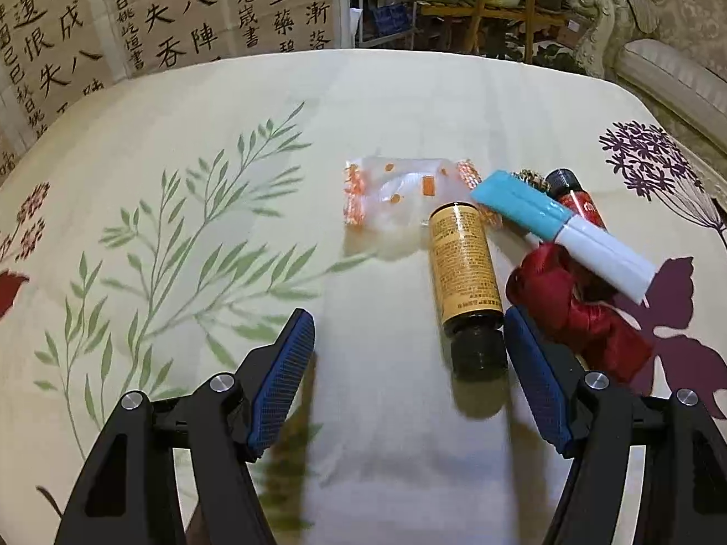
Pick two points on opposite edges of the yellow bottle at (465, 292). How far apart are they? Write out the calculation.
True size ≈ 2.4 cm
Edge pixels: (435, 299), (497, 286)
Size in pixels = √((497 − 435)² + (299 − 286)²) = 63 px
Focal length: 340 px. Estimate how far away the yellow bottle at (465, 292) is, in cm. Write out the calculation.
Distance from the camera = focal length × true size / size in pixels = 340 × 2.4 / 63 = 13.0 cm
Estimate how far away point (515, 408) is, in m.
0.11
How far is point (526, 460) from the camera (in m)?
0.10
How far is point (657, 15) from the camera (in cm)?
119.3
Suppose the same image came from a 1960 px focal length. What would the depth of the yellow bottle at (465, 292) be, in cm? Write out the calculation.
Distance from the camera = focal length × true size / size in pixels = 1960 × 2.4 / 63 = 74.7 cm
